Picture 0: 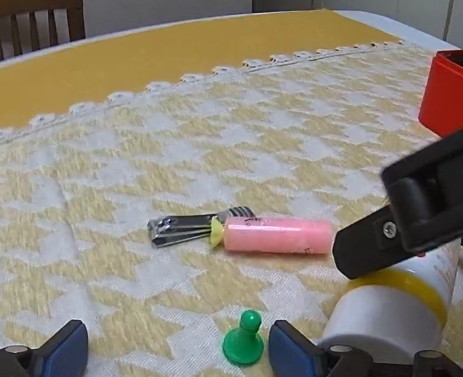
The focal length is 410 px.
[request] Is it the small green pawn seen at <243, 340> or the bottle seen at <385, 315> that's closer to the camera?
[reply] the bottle
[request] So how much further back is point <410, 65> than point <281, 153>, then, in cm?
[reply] around 18.5 cm
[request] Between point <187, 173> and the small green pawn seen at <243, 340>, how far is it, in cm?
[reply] around 12.5 cm
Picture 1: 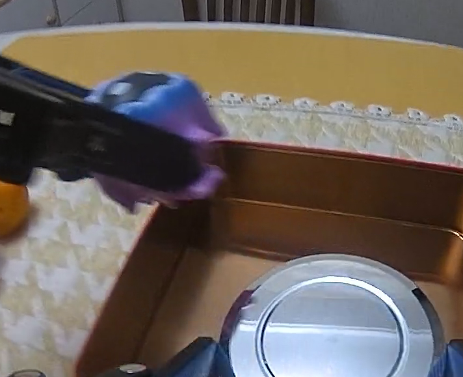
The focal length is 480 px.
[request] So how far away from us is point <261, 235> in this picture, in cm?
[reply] around 32.2 cm
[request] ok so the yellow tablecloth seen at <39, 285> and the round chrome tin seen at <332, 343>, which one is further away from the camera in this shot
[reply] the yellow tablecloth
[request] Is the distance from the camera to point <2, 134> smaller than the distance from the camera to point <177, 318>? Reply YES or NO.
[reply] YES
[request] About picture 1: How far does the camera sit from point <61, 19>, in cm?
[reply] around 110.4 cm
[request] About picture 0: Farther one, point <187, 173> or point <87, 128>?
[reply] point <87, 128>
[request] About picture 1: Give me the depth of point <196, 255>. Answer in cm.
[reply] around 31.3 cm
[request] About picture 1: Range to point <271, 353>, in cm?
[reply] around 12.3 cm
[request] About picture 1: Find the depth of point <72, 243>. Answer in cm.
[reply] around 34.7 cm
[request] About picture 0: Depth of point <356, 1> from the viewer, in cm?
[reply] around 232.4 cm
